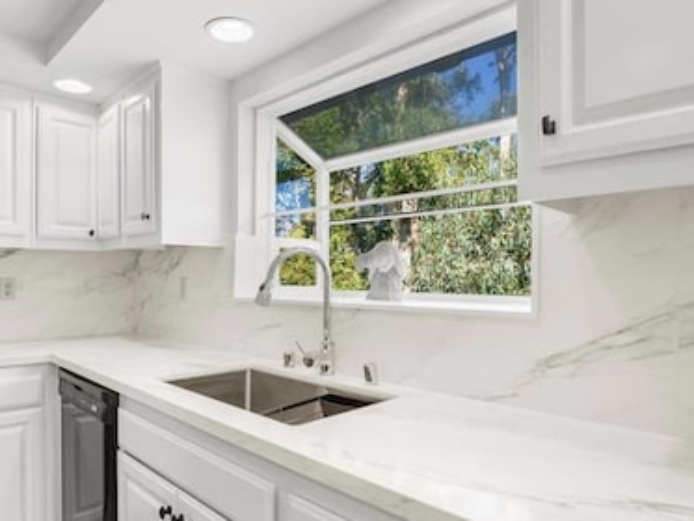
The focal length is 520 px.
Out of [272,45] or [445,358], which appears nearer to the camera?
[445,358]

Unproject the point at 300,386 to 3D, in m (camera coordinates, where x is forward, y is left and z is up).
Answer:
(1.81, 0.17, -0.45)

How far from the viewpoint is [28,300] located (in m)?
2.73

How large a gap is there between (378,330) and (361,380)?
0.18 meters

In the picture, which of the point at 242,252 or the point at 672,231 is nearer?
the point at 672,231

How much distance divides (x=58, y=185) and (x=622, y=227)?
247cm

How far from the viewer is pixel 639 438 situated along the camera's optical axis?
3.74 ft

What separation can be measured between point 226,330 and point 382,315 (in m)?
0.93

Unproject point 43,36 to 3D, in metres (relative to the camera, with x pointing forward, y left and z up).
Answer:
(2.19, 1.27, 0.93)

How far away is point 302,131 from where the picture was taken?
234 centimetres

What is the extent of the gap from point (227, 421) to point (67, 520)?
4.62 feet

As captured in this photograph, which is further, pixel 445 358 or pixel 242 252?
pixel 242 252

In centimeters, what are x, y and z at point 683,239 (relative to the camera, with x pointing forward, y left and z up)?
(114, -71, 4)

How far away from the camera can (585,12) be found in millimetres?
950

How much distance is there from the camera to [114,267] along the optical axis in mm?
3062

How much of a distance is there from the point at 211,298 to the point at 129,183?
0.66m

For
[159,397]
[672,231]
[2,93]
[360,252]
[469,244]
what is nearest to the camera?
[672,231]

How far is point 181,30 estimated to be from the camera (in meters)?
1.94

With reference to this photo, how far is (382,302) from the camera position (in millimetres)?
1805

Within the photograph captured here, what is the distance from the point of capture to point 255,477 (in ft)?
3.72

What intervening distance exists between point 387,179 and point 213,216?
0.85 m

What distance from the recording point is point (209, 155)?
7.73 ft

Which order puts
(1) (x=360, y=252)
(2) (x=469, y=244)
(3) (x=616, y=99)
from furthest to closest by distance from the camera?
1. (1) (x=360, y=252)
2. (2) (x=469, y=244)
3. (3) (x=616, y=99)
